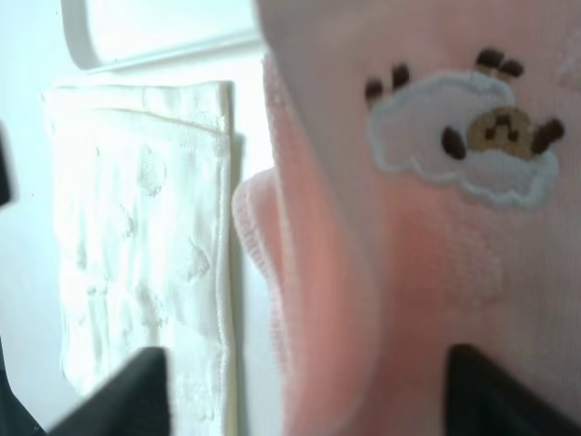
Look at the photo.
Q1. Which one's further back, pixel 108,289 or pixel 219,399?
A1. Pixel 108,289

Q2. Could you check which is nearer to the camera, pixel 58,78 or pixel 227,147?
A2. Pixel 227,147

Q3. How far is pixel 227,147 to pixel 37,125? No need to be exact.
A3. 0.26 metres

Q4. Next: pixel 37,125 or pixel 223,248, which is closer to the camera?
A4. Pixel 223,248

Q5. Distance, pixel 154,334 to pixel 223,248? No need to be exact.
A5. 0.11 metres

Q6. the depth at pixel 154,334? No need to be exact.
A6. 0.37 metres

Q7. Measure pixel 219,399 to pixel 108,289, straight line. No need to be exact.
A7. 0.14 metres

